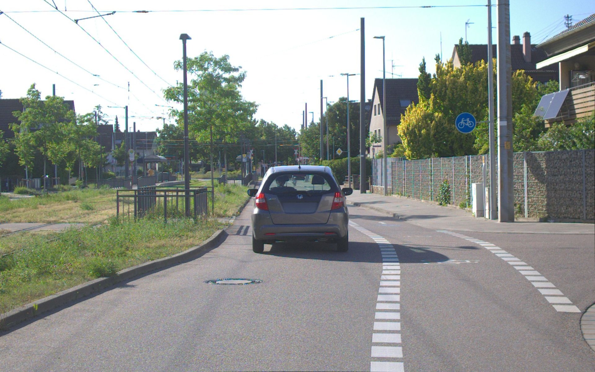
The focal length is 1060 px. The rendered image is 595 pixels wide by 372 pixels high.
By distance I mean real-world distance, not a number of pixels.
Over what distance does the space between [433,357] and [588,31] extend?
104 ft

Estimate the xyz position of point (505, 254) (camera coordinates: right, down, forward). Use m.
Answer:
(3.54, 1.21, 17.85)

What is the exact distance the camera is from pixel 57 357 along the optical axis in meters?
8.43

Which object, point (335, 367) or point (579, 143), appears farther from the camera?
point (579, 143)

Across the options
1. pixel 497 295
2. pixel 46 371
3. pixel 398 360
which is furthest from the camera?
pixel 497 295

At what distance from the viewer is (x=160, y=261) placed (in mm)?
15892

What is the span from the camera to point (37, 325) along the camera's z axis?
10.1 m

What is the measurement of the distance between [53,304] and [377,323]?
3.31m

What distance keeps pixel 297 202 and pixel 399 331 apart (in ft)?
24.2

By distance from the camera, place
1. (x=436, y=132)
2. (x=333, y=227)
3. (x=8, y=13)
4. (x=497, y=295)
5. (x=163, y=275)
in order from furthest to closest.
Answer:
(x=436, y=132), (x=8, y=13), (x=333, y=227), (x=163, y=275), (x=497, y=295)

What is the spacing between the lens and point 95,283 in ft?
42.6

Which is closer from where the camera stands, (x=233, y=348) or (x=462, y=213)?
(x=233, y=348)

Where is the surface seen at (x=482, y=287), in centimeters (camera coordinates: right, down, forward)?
(232, 130, 1322)

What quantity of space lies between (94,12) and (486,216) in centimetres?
1323

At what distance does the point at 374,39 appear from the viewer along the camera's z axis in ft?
219

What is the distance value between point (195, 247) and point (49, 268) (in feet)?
15.3

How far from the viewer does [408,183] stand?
55.2m

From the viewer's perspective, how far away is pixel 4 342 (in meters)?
9.13

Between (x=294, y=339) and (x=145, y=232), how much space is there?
37.1ft

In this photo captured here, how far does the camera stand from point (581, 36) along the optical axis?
1536 inches

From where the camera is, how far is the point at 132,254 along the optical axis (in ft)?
54.3

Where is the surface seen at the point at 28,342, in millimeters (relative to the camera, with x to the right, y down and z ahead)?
(-2294, 1368, 9142)
